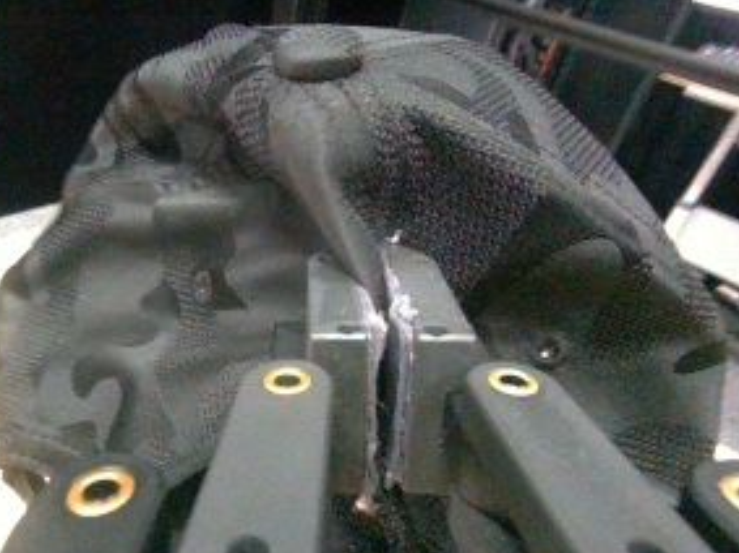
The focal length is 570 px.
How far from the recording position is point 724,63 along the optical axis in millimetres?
1013

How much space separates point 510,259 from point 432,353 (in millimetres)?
52

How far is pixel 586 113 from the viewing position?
176.5cm

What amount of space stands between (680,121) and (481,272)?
1935mm

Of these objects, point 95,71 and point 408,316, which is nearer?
point 408,316

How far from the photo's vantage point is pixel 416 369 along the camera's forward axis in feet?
0.272

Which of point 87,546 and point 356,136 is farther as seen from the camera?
point 356,136

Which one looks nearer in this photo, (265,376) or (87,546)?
(87,546)

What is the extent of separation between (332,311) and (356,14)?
1.509m

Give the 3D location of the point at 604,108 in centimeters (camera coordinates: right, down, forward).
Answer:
(66.0, -47.9, 167.5)

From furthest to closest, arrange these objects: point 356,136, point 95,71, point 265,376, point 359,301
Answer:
1. point 95,71
2. point 356,136
3. point 359,301
4. point 265,376

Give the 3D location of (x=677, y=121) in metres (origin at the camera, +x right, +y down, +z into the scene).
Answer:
(0.912, -0.466, 1.785)

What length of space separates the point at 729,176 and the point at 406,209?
1.980 meters

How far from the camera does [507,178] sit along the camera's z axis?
0.116 m

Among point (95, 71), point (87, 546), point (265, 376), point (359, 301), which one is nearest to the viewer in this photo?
point (87, 546)

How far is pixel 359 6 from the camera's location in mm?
1428

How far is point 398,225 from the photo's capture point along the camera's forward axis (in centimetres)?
12.6

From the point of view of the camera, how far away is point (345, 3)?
4.724 feet

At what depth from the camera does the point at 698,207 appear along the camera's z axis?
158.1 cm

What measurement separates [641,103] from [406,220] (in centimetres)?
156.5

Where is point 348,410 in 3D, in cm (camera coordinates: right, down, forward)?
(-0.3, 2.0, 8.5)

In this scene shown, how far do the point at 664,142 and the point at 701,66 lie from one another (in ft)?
2.870

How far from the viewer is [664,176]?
6.098 ft
